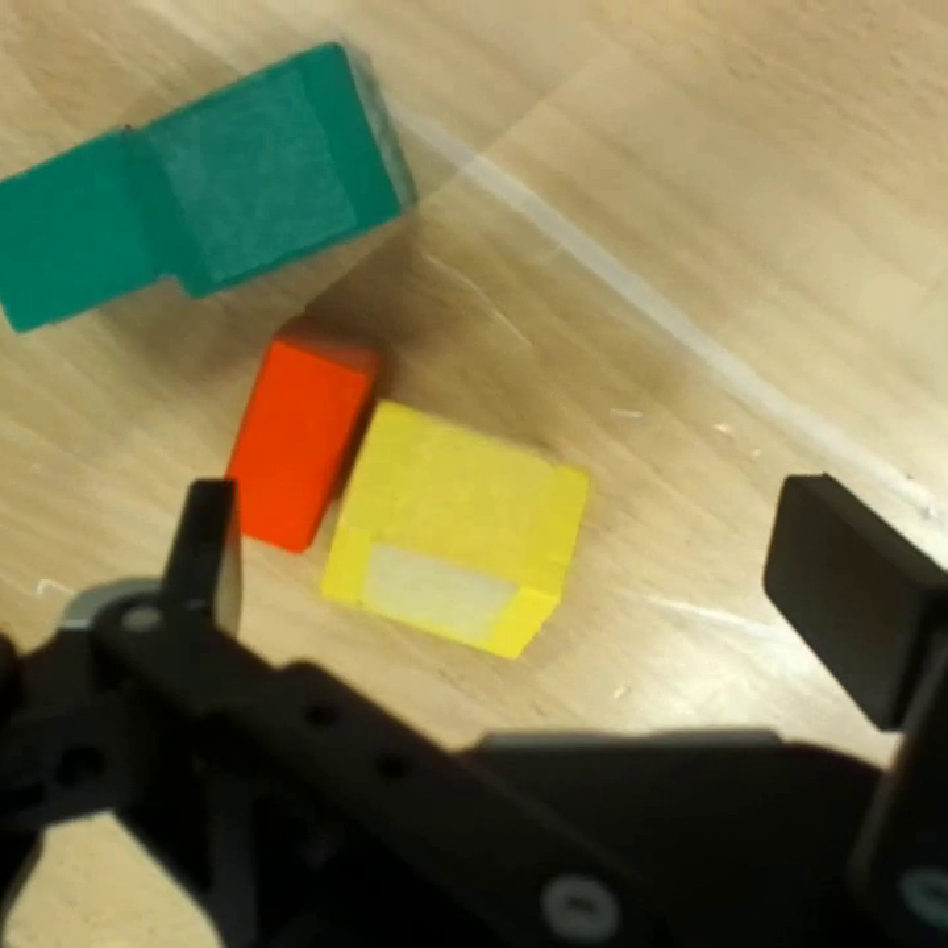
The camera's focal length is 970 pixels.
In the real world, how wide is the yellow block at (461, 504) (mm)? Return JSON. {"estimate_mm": 39}
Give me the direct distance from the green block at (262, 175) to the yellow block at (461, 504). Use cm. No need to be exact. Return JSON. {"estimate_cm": 6}
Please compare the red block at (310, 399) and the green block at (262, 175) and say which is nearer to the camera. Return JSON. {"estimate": "green block"}
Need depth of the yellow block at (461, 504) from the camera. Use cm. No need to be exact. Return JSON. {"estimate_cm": 17}
